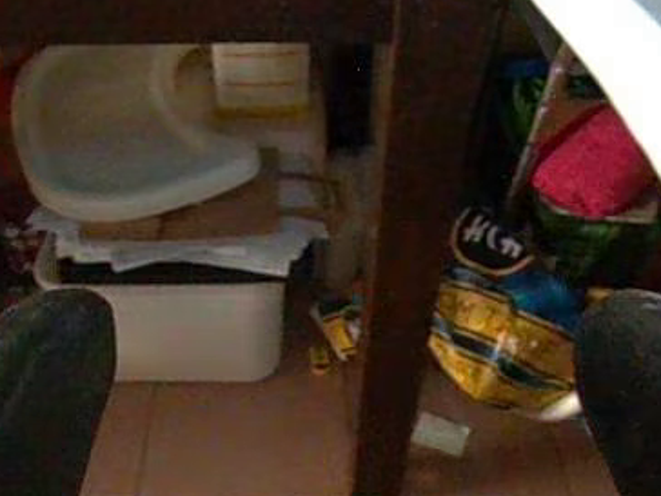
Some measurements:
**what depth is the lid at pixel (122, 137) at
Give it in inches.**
39 inches.

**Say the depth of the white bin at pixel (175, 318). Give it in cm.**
97 centimetres.

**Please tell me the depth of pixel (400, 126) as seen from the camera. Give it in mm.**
554 millimetres.

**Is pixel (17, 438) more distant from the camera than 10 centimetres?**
No.

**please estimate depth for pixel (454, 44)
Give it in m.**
0.51 metres.

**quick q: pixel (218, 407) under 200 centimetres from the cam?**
Yes.

